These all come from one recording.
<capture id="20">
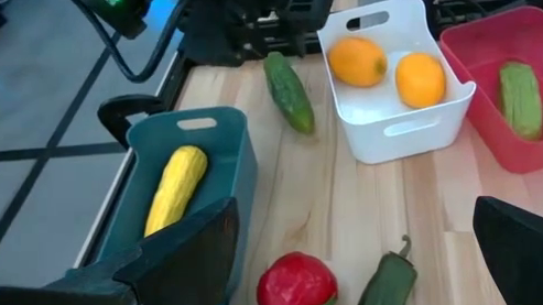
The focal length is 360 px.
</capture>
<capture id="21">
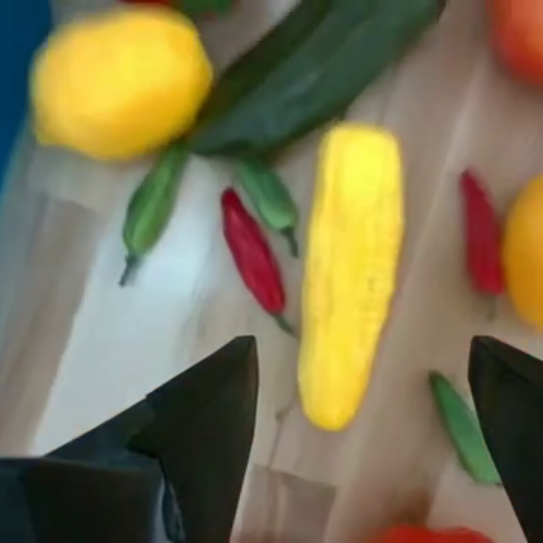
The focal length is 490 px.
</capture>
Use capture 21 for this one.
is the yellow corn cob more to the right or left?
Right.

